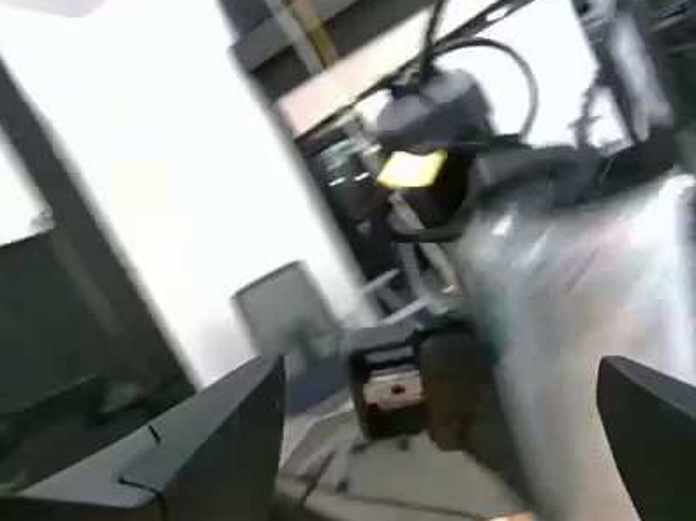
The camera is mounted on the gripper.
**Question:** Determine whether point (399, 286) or point (14, 203) is closer to the camera.
**Answer:** Point (14, 203) is closer to the camera.

**Question:** Determine whether point (607, 296) or point (296, 470) is closer to the camera.
**Answer:** Point (607, 296) is closer to the camera.

**Question:** Camera distance of point (244, 234)?
**Answer:** Somewhere near 339 cm.

